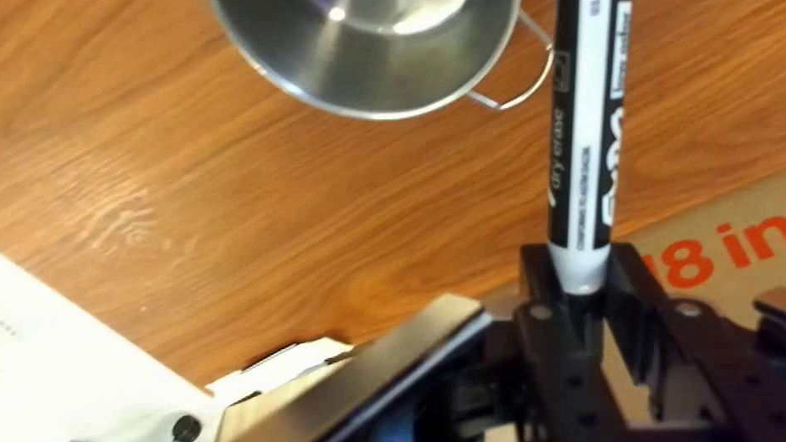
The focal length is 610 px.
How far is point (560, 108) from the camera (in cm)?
13.5
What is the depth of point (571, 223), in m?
0.146
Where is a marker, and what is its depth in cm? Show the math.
Position in the image: (574, 142)
Endpoints: (553, 99), (622, 106)
Size in the image = sqrt((622 - 553)^2 + (106 - 99)^2) = 69 px
Actual size: about 1.5 cm
Distance = focal length * actual size / size in the image = 610 * 1.5 / 69 = 13.3 cm
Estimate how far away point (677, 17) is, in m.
0.265
